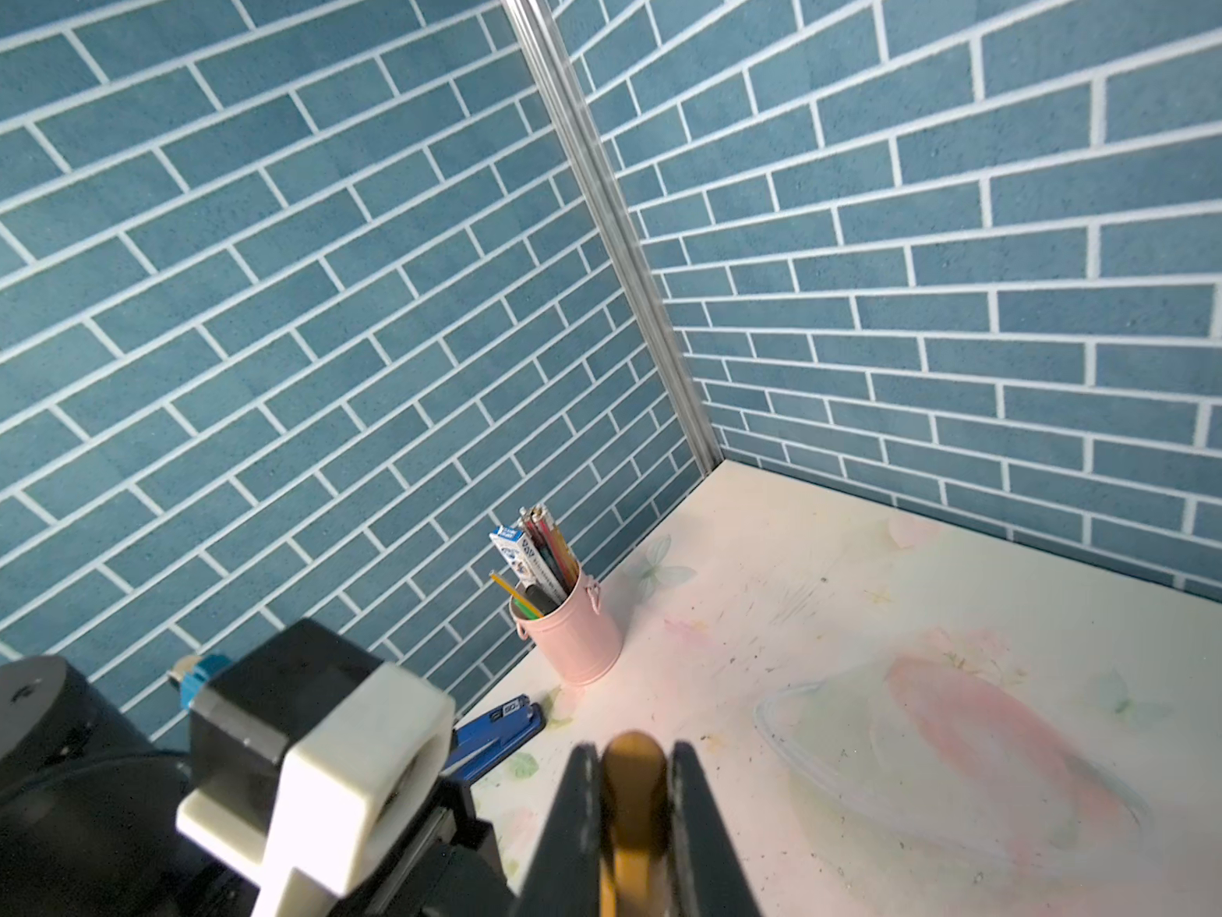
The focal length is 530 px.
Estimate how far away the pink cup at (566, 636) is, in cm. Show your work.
Actual span ≈ 8.6 cm
Opposite edges: (540, 649), (610, 616)
Apparent span = sqrt((610 - 540)^2 + (649 - 616)^2) = 77 px
Distance from the camera = focal length * actual span / apparent span = 530 * 8.6 / 77 = 59.2 cm
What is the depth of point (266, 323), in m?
0.52
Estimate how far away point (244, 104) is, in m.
0.48
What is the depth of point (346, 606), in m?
0.62
